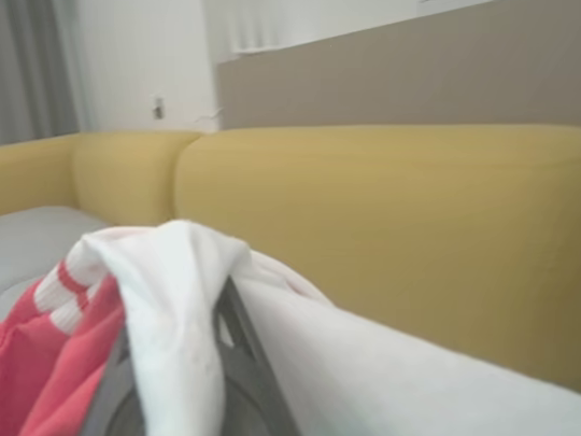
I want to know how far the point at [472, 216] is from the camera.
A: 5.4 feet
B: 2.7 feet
B: 2.7 feet
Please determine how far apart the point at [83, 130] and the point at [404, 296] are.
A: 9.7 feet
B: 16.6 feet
A: 9.7 feet
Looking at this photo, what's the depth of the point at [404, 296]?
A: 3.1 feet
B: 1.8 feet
A: 3.1 feet
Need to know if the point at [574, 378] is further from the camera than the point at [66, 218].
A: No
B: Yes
A: No
